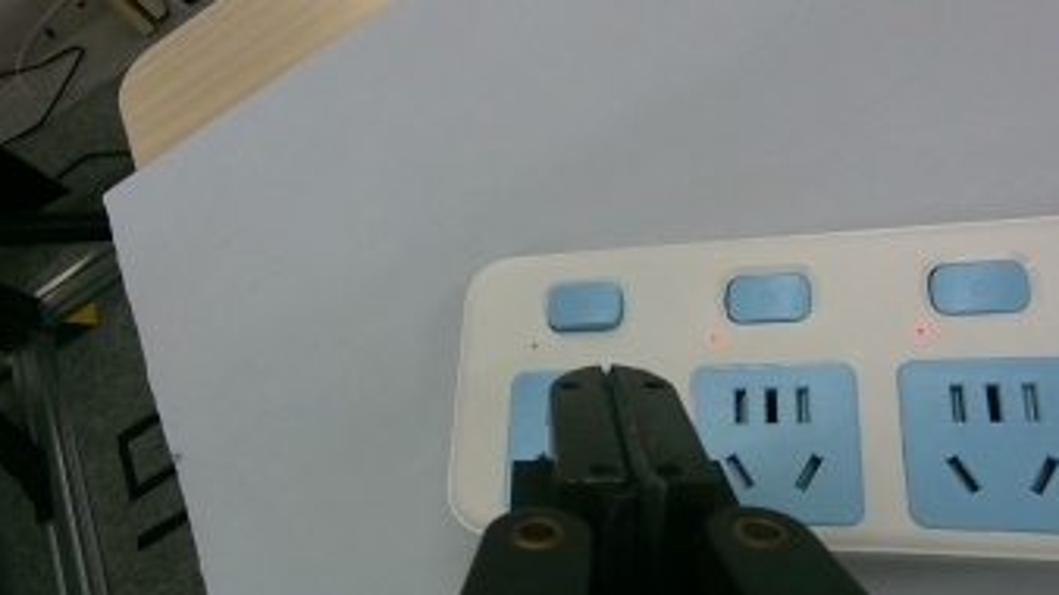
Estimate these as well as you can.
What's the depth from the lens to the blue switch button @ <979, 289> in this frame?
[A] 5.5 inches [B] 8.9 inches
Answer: A
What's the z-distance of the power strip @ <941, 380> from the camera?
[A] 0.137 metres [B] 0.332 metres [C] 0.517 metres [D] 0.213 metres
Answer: A
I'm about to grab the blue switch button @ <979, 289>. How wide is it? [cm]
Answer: 1.1 centimetres.
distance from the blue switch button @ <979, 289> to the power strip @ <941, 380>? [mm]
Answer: 21 millimetres.
